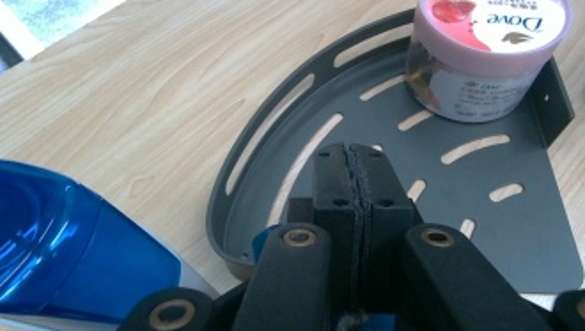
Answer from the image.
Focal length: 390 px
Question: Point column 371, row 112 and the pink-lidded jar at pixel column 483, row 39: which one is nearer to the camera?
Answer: The pink-lidded jar at pixel column 483, row 39

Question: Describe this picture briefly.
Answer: A black gripper is held over a dark corner shelf with a Dove tub on it, with a shiny blue object to the left, all on a wooden surface.

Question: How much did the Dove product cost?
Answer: The photo can't tell me that.

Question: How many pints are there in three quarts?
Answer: There are six pints in three quarts.

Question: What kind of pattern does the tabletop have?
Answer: Light wood grain

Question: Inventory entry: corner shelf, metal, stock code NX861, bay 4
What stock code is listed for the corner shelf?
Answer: NX861

